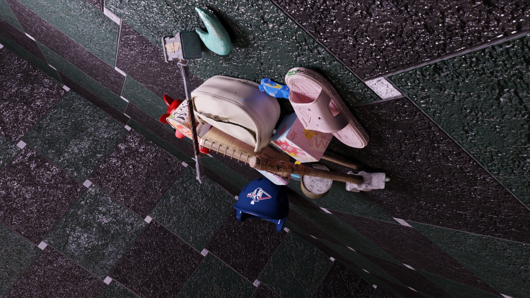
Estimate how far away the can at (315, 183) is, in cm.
110.6
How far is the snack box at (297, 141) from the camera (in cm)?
85.1
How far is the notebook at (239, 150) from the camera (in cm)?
95.4
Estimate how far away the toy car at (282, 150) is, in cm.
108.0
